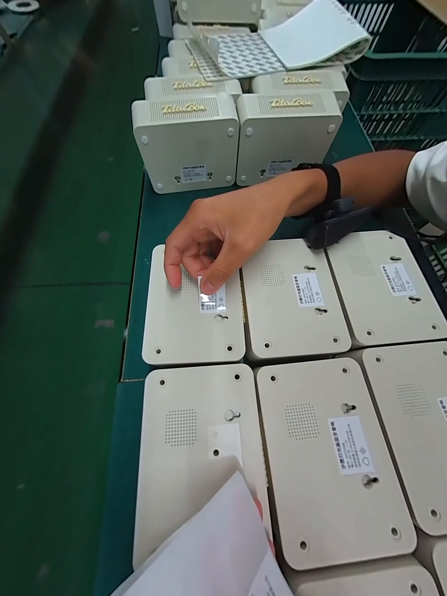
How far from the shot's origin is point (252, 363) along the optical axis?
196mm

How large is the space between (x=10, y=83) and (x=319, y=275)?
1.023 m

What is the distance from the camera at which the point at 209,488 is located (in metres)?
0.160

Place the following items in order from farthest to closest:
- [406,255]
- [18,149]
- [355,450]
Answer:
[18,149]
[406,255]
[355,450]

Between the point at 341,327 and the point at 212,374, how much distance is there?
0.472ft

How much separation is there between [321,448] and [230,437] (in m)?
0.079

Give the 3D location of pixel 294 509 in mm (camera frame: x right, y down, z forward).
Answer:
(56, 167, 156)

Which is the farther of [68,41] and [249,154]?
[68,41]

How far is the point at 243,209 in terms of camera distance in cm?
17.7

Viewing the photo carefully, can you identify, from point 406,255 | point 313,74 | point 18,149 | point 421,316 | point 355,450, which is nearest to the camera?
point 355,450

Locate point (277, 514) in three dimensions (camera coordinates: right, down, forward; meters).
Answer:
(0.042, 0.169, 0.154)

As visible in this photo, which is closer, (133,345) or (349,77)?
(133,345)

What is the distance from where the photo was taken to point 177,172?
314mm

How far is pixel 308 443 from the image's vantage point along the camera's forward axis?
17.1 centimetres

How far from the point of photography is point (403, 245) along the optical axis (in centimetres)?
24.7

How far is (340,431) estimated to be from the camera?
175 millimetres

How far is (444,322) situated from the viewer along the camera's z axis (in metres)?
0.210

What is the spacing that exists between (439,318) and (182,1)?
0.597 metres

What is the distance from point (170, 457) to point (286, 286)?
0.196 meters

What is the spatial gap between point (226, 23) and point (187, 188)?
288mm

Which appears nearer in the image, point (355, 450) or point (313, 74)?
point (355, 450)

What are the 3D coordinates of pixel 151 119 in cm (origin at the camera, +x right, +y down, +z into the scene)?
(-9.1, -22.5, 24.9)

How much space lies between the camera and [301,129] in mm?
276
